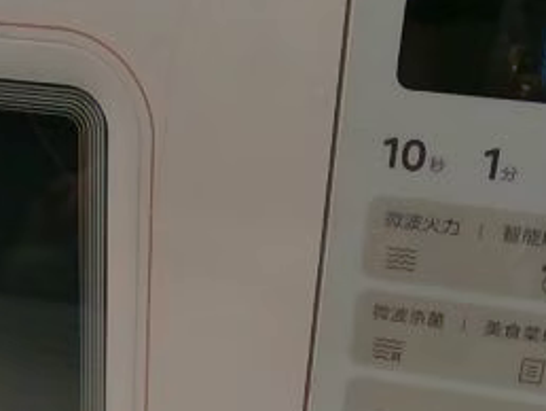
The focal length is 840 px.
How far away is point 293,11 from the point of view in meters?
0.214

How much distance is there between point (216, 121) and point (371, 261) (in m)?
0.055

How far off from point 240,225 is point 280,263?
0.050 ft

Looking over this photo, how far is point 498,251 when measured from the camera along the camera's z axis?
0.219 meters

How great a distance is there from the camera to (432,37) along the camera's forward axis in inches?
8.23

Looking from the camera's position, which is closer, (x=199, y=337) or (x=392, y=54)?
(x=392, y=54)

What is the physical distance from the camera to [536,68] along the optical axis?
20.7cm

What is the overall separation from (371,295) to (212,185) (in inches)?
2.07

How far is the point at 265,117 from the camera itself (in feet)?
0.727

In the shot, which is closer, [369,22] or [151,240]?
[369,22]

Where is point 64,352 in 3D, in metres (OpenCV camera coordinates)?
(-0.066, 0.046, 0.257)

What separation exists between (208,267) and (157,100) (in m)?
0.048

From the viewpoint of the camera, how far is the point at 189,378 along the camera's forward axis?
0.246m

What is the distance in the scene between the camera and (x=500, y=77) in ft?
0.684

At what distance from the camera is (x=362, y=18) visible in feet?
0.691

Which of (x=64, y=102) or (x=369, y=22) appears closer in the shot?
(x=369, y=22)

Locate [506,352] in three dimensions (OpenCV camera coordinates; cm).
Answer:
(6.3, 4.0, 22.5)

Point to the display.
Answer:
(517, 49)
